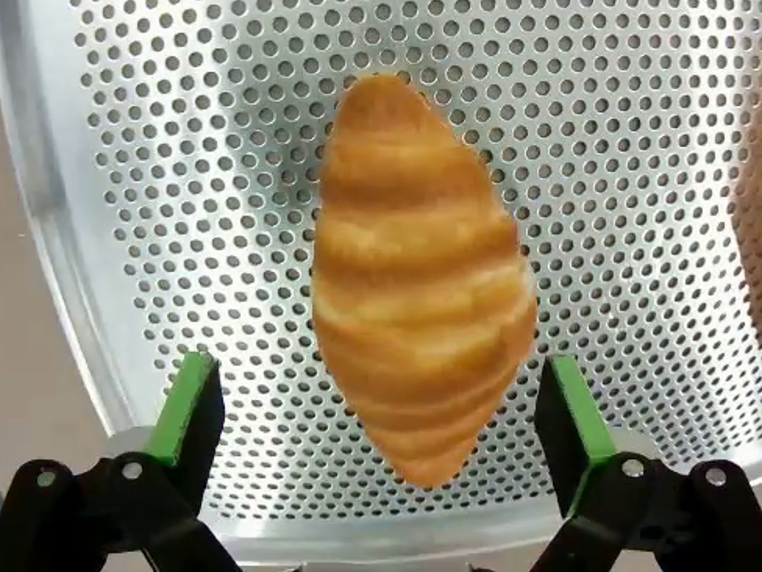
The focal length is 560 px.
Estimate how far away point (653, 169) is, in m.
0.181
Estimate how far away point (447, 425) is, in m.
0.168
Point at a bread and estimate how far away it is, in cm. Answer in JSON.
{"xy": [425, 305], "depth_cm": 14.7}
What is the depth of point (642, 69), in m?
0.170
